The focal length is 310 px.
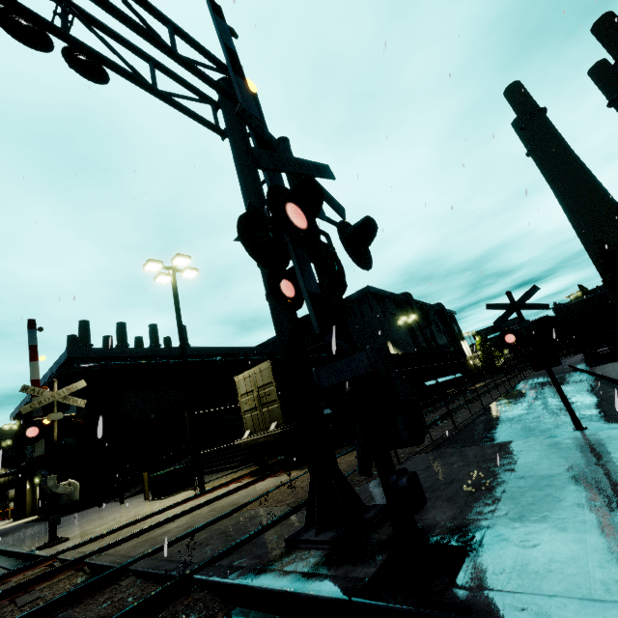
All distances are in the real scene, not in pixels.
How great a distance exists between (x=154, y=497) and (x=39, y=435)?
5.86m

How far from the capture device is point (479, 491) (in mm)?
4117

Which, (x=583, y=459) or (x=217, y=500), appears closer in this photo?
(x=583, y=459)

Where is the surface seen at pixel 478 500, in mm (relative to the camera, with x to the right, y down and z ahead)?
(2112, 2389, 3852)

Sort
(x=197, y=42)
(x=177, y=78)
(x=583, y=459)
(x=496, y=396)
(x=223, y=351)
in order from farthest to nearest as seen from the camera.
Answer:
1. (x=223, y=351)
2. (x=496, y=396)
3. (x=177, y=78)
4. (x=197, y=42)
5. (x=583, y=459)

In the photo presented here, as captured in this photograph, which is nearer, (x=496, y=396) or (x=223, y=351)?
(x=496, y=396)

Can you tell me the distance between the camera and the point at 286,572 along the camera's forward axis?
3.37m

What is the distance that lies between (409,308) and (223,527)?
50553 millimetres

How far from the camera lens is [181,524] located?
7.31 meters

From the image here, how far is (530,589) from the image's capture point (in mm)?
2141

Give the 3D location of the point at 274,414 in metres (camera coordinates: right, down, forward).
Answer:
(-1.37, 4.21, 12.31)

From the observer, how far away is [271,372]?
1261 cm

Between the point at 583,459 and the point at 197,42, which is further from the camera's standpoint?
the point at 197,42

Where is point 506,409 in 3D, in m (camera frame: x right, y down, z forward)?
(7.50, 3.83, 11.73)

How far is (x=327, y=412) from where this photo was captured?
1374 cm

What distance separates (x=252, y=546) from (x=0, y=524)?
141ft

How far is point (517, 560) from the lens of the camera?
249 centimetres

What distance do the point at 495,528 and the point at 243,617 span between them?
107 inches

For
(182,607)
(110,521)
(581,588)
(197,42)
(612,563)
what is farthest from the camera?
(110,521)

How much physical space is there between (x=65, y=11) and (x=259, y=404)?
12.0 metres

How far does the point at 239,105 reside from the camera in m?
3.58

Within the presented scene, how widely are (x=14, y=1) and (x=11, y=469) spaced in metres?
78.1

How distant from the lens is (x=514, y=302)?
645 cm
